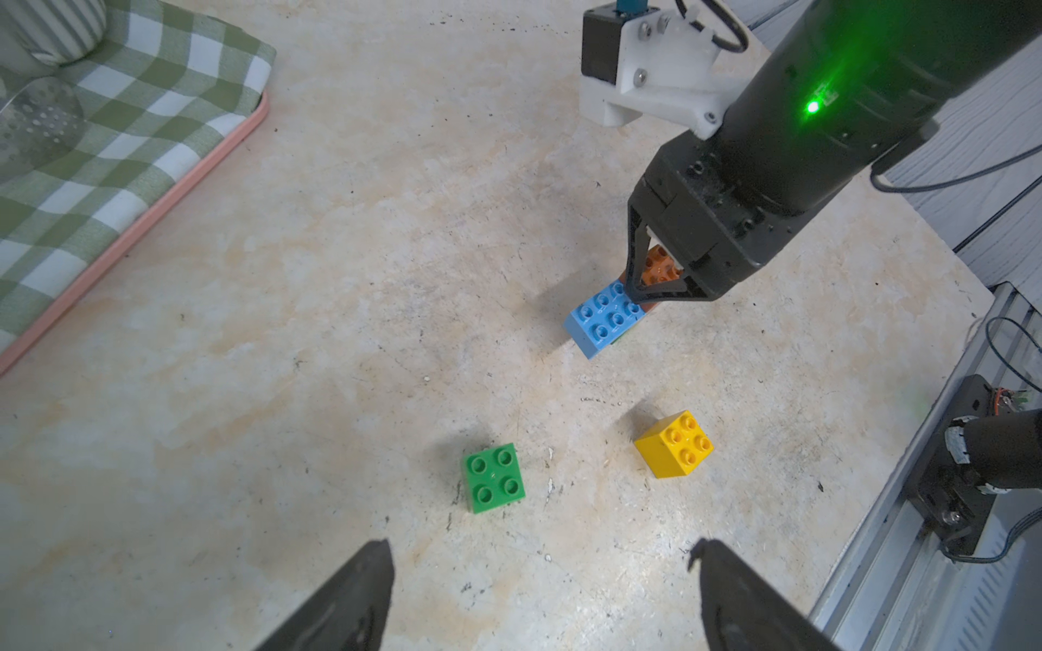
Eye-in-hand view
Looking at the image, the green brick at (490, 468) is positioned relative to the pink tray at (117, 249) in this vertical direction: down.
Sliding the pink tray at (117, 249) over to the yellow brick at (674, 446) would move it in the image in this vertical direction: down.
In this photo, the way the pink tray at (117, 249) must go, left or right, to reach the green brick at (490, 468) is right.
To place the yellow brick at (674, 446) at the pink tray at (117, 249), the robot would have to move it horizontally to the left in the image.
